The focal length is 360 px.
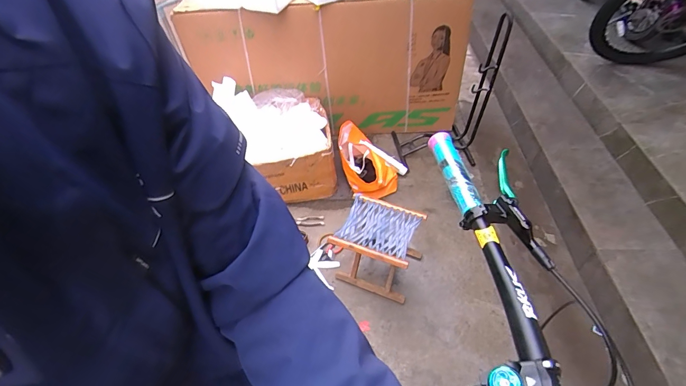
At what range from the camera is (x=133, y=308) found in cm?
24.9

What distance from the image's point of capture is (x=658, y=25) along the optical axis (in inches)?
59.59

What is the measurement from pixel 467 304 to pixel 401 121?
105.5 centimetres

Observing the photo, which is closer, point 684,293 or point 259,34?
point 684,293

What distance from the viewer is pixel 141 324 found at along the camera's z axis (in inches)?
10.20

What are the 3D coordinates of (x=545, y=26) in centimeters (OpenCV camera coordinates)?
(109.9, -90.1, 197.0)

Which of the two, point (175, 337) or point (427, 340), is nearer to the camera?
point (175, 337)

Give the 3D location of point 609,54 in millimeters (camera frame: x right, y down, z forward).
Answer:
(1236, -644, 1688)

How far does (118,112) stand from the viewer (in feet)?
0.700

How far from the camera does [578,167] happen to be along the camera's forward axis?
1.539 m

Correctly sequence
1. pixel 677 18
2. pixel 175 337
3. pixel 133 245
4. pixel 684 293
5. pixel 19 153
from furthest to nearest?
1. pixel 677 18
2. pixel 684 293
3. pixel 175 337
4. pixel 133 245
5. pixel 19 153

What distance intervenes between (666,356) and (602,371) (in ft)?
0.569

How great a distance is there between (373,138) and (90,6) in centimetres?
191.8

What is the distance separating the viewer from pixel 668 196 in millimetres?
1291

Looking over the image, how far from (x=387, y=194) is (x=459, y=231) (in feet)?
1.231

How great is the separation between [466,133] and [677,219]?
98.9 centimetres

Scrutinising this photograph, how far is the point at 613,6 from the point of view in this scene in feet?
4.927

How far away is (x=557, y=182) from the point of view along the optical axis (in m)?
1.497

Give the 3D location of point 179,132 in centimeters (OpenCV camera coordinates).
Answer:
(-11.2, -4.1, 24.9)

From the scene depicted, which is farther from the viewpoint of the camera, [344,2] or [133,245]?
[344,2]

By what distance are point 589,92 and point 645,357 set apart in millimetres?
1137

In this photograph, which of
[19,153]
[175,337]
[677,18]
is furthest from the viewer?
[677,18]

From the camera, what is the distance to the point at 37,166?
0.180 meters
